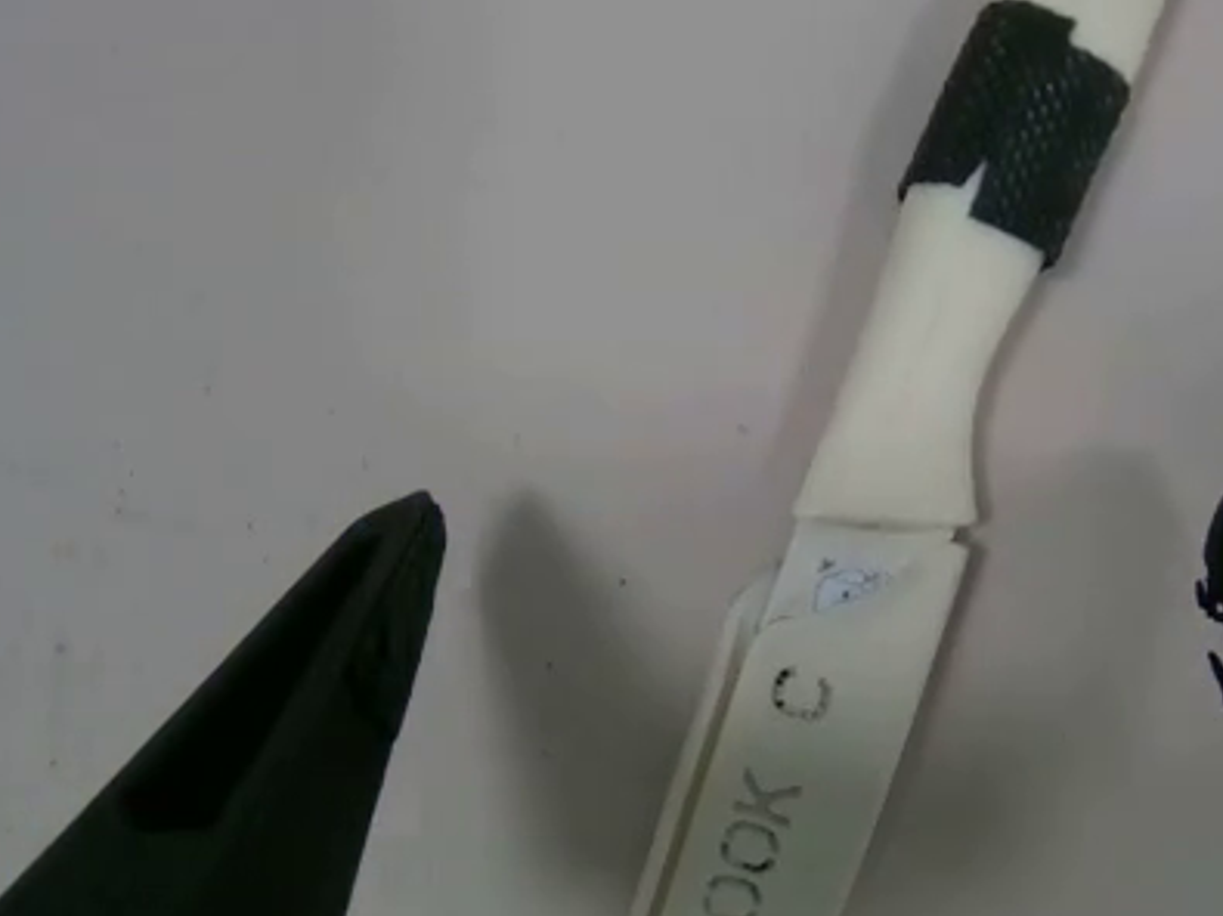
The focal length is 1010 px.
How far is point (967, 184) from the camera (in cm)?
11.9
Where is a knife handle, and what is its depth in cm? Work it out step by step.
Position in the image: (1048, 66)
Opposite edges: (899, 226), (1035, 276)
Apparent span = √((1035 − 899)² + (276 − 226)²) = 145 px
Real span ≈ 1.8 cm
Depth = focal length × real span ÷ apparent span = 1010 × 1.8 ÷ 145 = 12.5 cm
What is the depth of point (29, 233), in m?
0.139
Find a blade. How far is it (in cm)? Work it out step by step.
Position in the image: (818, 685)
Opposite edges: (680, 776), (868, 838)
Apparent span = √((868 − 680)² + (838 − 776)²) = 198 px
Real span ≈ 2.5 cm
Depth = focal length × real span ÷ apparent span = 1010 × 2.5 ÷ 198 = 12.8 cm
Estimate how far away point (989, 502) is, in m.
0.131
